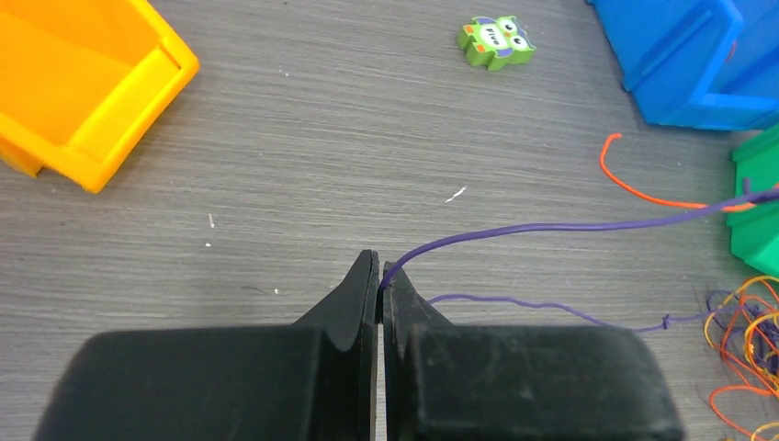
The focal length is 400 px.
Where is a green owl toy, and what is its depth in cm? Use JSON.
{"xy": [493, 41], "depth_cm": 38.7}
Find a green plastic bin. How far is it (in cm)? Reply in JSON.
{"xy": [753, 224], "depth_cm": 35.4}
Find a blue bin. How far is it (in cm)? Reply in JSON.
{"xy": [696, 46], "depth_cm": 35.1}
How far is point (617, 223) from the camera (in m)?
0.349
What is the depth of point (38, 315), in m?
0.228
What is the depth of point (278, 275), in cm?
26.9
